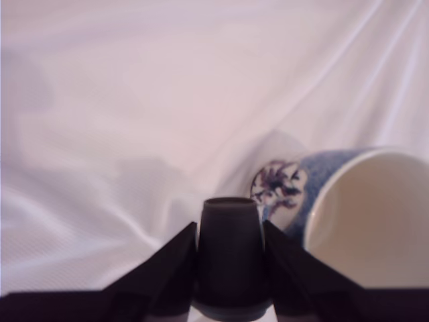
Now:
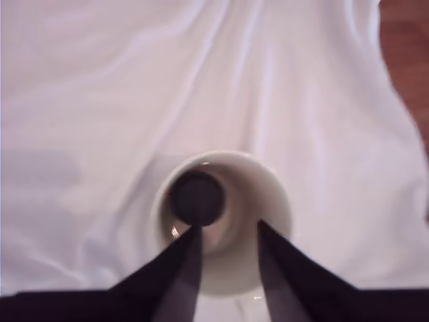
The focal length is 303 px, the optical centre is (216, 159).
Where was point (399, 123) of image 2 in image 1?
out of view
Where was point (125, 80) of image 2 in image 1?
[257, 34]
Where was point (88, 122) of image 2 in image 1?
[206, 71]
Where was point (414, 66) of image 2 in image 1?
out of view
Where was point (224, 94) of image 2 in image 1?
[355, 83]
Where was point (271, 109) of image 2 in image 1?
[395, 115]
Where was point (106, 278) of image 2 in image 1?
hidden
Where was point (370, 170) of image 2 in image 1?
out of view
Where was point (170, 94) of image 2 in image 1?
[300, 66]
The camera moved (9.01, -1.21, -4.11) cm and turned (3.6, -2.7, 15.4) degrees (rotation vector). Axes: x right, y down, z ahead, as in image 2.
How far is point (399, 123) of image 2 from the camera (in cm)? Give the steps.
In image 1: out of view, so can't triangulate
Depth: about 32.0 cm
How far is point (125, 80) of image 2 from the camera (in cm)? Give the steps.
In image 1: (257, 34)
Lens distortion: small
With the camera's turn undone = (257, 34) rotated by (-3.6, 2.7, -15.4) degrees = (239, 47)
Parallax in x = 239 - 125 = 114 px
Pixels from centre = 239 - 216 = 23 px
Depth = (focal length * move right - pixels from centre * move ahead) / parallax = (303 * 9.01 - 23 * (-4.11)) / 114 = (2730.03 - (-94.53)) / 114 = 2824.56 / 114 = 24.8 cm
